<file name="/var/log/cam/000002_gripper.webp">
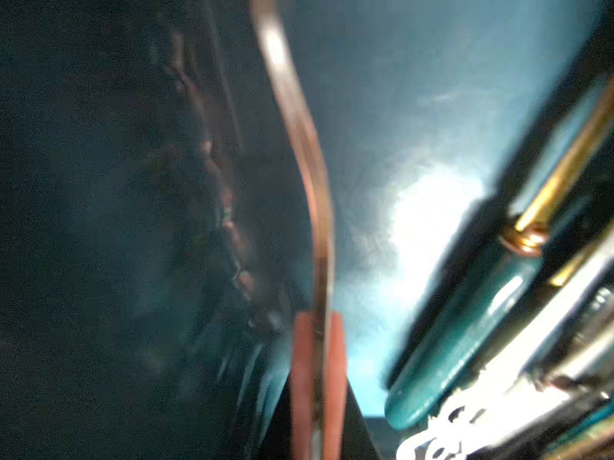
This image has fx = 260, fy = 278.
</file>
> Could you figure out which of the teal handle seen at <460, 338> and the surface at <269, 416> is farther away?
the surface at <269, 416>
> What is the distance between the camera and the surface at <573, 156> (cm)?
around 4.8 cm
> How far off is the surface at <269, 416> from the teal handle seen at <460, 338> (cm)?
around 7.8 cm
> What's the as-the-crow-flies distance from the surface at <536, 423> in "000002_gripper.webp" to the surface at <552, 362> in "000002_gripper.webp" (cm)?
around 3.0 cm
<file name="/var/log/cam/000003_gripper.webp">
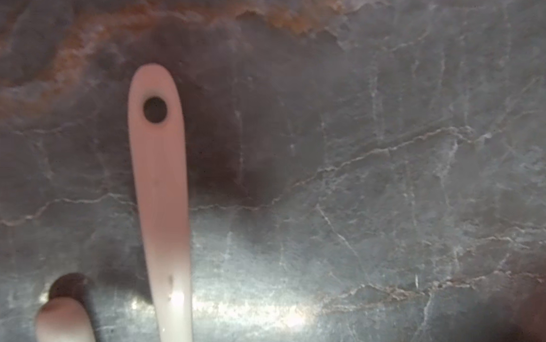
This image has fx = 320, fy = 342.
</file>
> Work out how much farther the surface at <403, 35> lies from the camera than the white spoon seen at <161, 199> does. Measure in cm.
around 2.2 cm
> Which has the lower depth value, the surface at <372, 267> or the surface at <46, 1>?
the surface at <46, 1>
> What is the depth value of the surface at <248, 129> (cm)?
around 10.0 cm
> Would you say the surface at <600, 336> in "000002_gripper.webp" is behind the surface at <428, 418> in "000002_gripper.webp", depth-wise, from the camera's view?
no
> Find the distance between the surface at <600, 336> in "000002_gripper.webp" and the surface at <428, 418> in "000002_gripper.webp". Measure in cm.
around 5.5 cm
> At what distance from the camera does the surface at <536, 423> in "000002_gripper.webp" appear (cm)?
around 8.3 cm
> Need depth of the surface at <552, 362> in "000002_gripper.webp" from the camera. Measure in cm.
around 7.0 cm
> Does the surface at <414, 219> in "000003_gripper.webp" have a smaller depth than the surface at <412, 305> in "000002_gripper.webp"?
no
